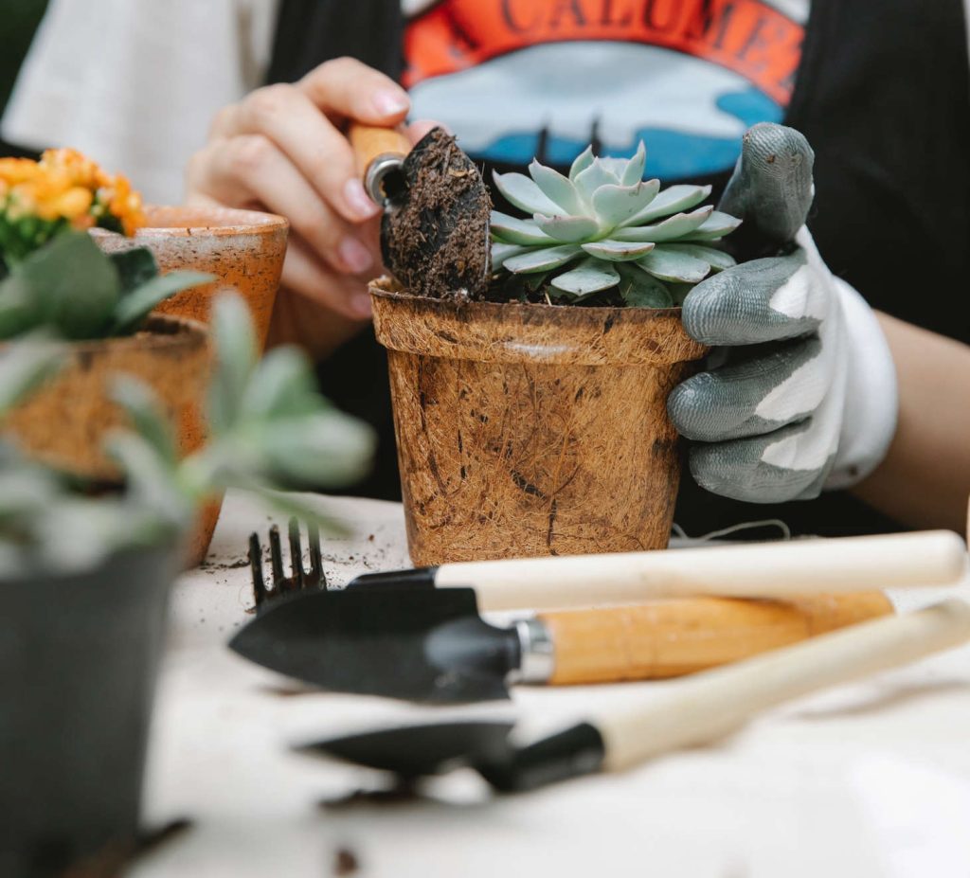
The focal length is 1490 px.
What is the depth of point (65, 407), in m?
0.36
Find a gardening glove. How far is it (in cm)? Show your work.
Location: (781, 348)
Edge pixels: (769, 126), (790, 499)
Span in pixels = √((790 − 769)² + (499 − 126)²) = 374 px
Actual span ≈ 13.1 cm
Distance from the camera = focal length × actual span ÷ span in pixels = 1490 × 13.1 ÷ 374 = 52.2 cm
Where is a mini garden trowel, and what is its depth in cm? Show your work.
Location: (428, 211)
Edge pixels: (389, 128), (469, 296)
Span in pixels = √((469 − 389)² + (296 − 128)²) = 186 px
Actual span ≈ 6.3 cm
Distance from the camera = focal length × actual span ÷ span in pixels = 1490 × 6.3 ÷ 186 = 50.5 cm
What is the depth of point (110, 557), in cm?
32.9
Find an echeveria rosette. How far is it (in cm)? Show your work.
Location: (608, 233)
Edge pixels: (492, 222), (732, 260)
Span in pixels = √((732 − 492)² + (260 − 222)²) = 243 px
Actual span ≈ 8.3 cm
Distance from the camera = focal length × actual span ÷ span in pixels = 1490 × 8.3 ÷ 243 = 50.9 cm
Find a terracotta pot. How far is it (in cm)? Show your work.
Location: (235, 269)
Edge pixels: (200, 563), (214, 207)
Span in pixels = √((214 − 200)² + (563 − 207)²) = 356 px
Actual span ≈ 12.1 cm
Distance from the camera = focal length × actual span ÷ span in pixels = 1490 × 12.1 ÷ 356 = 50.6 cm
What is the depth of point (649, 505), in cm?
51.9
